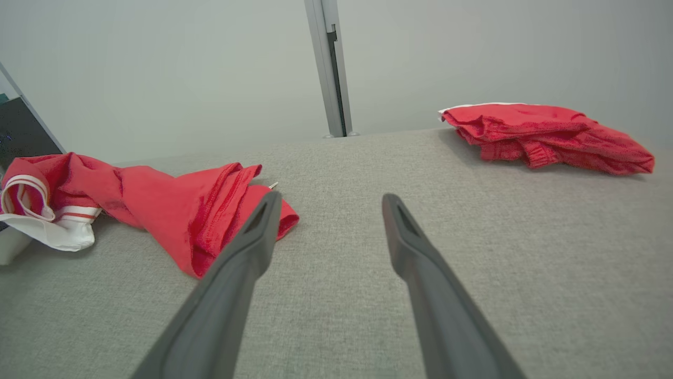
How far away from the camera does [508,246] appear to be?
184 mm

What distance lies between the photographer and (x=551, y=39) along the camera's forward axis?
50.5 cm

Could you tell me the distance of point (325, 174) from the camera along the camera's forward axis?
0.985ft

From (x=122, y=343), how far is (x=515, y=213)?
310 millimetres

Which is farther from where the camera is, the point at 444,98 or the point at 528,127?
the point at 444,98

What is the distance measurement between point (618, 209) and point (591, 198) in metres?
0.019

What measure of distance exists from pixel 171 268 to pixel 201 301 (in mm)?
194

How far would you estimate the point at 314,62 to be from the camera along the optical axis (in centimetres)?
59.9

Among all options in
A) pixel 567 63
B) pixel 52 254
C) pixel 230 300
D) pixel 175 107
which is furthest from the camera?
pixel 175 107

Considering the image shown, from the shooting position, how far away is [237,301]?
65 millimetres

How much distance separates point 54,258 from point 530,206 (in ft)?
1.518

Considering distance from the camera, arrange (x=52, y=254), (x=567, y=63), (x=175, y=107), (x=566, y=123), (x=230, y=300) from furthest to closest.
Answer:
(x=175, y=107) > (x=567, y=63) > (x=52, y=254) > (x=566, y=123) > (x=230, y=300)

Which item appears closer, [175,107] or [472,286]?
[472,286]

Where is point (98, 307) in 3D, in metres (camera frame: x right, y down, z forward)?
(-0.188, 0.098, 0.196)

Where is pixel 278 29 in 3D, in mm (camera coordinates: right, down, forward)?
(-123, -347, 566)

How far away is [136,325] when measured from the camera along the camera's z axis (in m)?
0.179

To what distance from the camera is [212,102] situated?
2.269 feet

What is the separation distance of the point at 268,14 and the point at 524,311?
25.81 inches

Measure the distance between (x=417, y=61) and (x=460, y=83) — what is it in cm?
11.3

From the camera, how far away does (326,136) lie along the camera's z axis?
2.302 ft

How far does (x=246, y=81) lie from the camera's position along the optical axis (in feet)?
2.114

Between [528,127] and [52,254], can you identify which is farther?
[52,254]

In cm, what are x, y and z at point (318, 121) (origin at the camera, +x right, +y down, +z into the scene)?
(-4.3, -16.9, 68.1)
